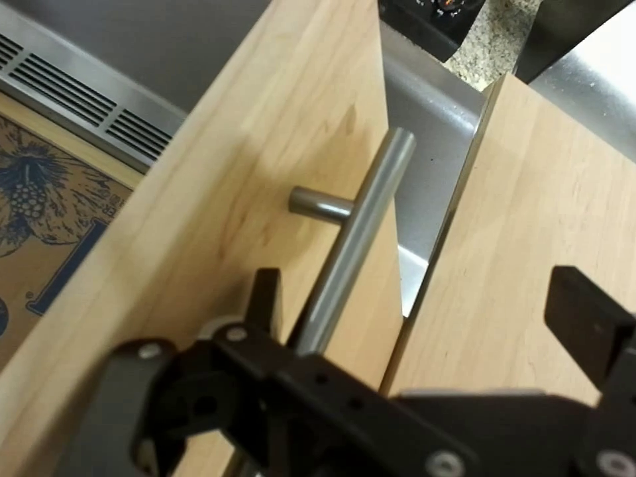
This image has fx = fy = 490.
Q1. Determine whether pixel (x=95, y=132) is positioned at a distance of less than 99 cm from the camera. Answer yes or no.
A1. yes

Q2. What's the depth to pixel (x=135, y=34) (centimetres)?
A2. 41.4 cm

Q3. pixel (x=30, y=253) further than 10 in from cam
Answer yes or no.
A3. yes

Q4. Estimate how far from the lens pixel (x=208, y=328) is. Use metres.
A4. 0.128 m

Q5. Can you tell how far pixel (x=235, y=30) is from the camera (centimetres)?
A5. 38.9 cm

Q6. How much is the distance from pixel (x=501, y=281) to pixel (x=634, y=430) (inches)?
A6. 18.9 in

